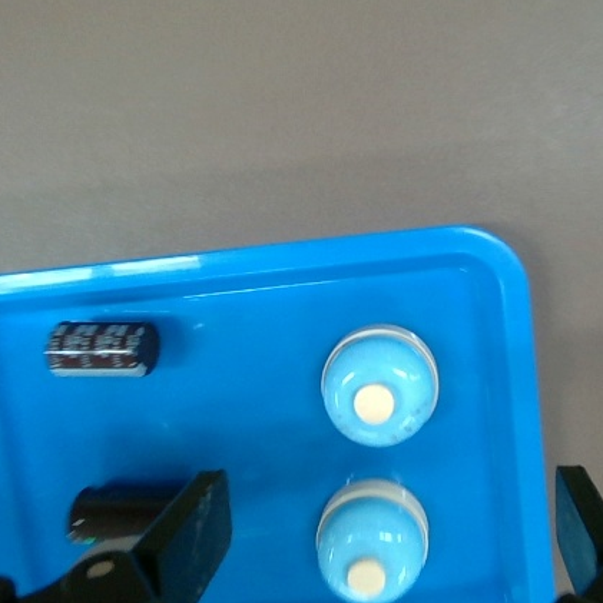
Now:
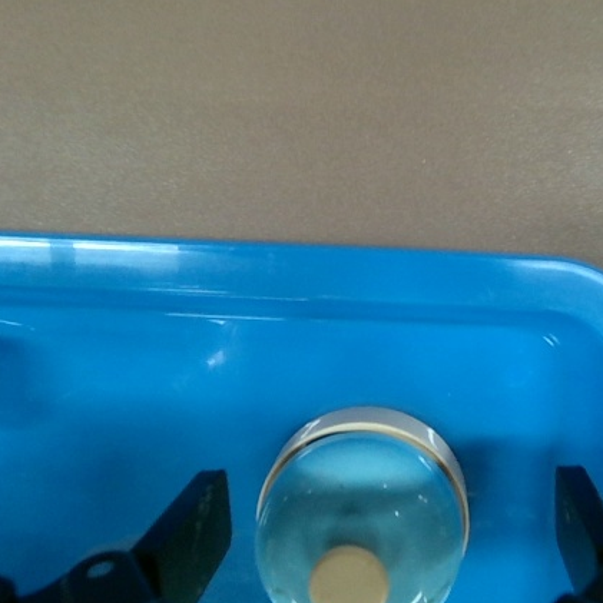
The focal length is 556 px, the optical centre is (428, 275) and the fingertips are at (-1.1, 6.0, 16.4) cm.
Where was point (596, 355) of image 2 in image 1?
[489, 276]
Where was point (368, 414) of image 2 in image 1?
[375, 327]
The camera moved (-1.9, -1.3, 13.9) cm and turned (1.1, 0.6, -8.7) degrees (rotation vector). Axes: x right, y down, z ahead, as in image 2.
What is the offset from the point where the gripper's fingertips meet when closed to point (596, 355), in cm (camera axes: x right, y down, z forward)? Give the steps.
In image 1: (489, 276)
Lens distortion: small
Without the rotation = (489, 276) rotated by (-1.1, -0.6, 8.7) degrees = (481, 295)
Shift in x = 481 − 596 = -115 px
Pixels from centre = 481 − 428 = 53 px
Depth = (focal length × move right − pixels from centre × move ahead) ÷ shift = (556 × (-1.9) − 53 × 13.9) ÷ (-115) = (-1056.4 − 736.7) ÷ (-115) = -1793.1 ÷ (-115) = 15.6 cm
Right of the camera = (x − centre x) × depth ÷ focal length = (596 − 428) × 15.6 ÷ 556 = 4.7 cm
Down from the camera = (y − centre y) × depth ÷ focal length = (355 − 275) × 15.6 ÷ 556 = 2.2 cm
Offset = (right, down, depth) − fingertips = (4.7, 2.2, 15.6) − (-1.1, 6.0, 16.4) = (5.8, -3.8, -0.8) cm
Would the fingertips close on that exact spot? no
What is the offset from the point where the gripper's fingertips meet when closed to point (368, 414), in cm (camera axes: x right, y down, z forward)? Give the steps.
In image 1: (375, 327)
Lens distortion: small
Without the rotation = (375, 327) rotated by (-1.1, -0.6, 8.7) degrees = (361, 329)
Shift in y = 329 − 414 = -85 px
Pixels from centre = 329 − 275 = 54 px
Depth = (focal length × move down − pixels from centre × move ahead) ÷ shift = (556 × (-1.3) − 54 × 13.9) ÷ (-85) = (-722.8 − 750.6) ÷ (-85) = -1473.4 ÷ (-85) = 17.3 cm
Right of the camera = (x − centre x) × depth ÷ focal length = (368 − 428) × 17.3 ÷ 556 = -1.9 cm
Down from the camera = (y − centre y) × depth ÷ focal length = (414 − 275) × 17.3 ÷ 556 = 4.3 cm
Offset = (right, down, depth) − fingertips = (-1.9, 4.3, 17.3) − (-1.1, 6.0, 16.4) = (-0.8, -1.7, 0.9) cm
Would the fingertips close on that exact spot? maybe
